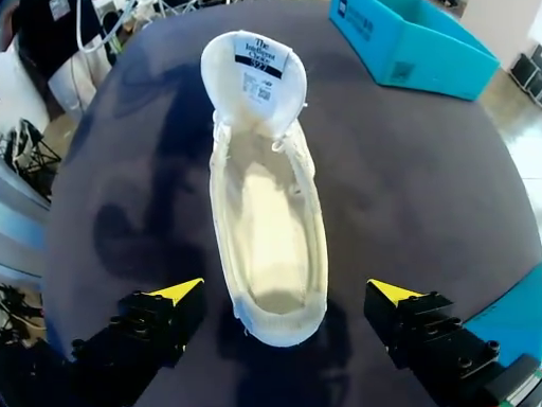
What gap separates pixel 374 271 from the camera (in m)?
0.215

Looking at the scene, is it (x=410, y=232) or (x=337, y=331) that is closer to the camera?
(x=337, y=331)

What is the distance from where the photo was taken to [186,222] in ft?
0.814

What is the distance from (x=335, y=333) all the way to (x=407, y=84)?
0.423 metres

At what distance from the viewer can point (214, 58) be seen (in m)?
0.118

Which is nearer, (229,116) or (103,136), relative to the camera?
(229,116)

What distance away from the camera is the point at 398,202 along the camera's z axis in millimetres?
244

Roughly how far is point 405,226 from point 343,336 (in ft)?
0.482

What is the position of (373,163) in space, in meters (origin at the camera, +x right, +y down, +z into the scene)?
(0.133, -0.052, 0.266)

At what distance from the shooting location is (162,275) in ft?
0.738

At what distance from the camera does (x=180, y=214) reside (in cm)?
25.2

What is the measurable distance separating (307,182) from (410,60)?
12.91 inches

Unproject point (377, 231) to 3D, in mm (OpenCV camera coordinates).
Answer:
(121, 32, 232)

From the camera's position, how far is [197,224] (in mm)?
246

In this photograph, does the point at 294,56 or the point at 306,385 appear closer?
the point at 294,56

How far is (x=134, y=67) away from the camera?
41.0 centimetres

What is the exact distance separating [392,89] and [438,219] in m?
0.251
